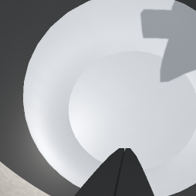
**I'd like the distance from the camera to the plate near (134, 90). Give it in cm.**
Roughly 13.9 centimeters

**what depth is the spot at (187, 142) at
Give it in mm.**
Roughly 145 millimeters

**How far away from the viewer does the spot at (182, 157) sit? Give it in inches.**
Roughly 5.9 inches

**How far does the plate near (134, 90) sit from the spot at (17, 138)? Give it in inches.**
Roughly 6.4 inches

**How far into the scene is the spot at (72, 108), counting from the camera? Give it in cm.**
Roughly 15.8 centimeters

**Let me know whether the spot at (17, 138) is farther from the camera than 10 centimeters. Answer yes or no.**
Yes

